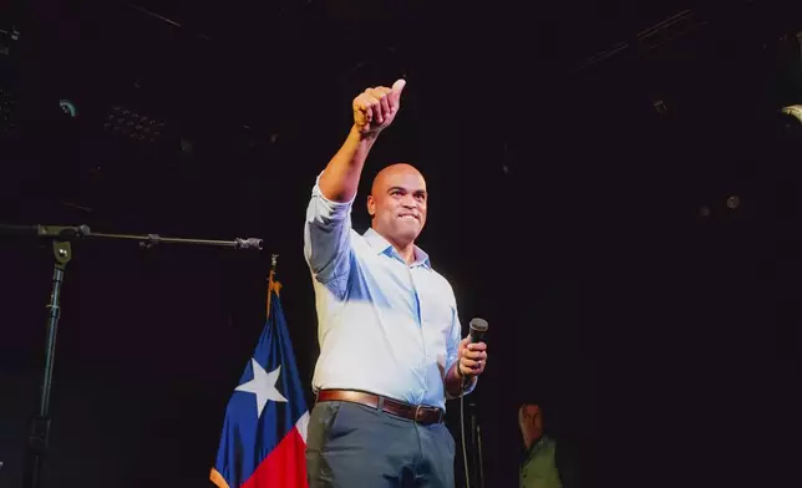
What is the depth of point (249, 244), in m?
3.100
